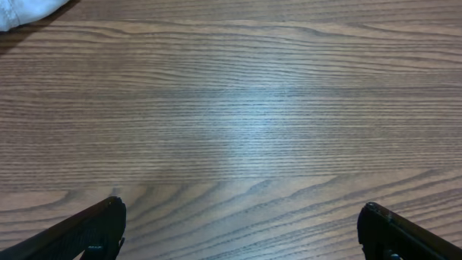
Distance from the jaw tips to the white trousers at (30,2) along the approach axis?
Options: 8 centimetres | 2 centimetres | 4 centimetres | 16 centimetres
16 centimetres
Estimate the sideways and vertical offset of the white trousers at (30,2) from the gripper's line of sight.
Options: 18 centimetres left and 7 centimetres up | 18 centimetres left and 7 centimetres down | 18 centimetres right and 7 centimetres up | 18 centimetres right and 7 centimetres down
18 centimetres left and 7 centimetres up
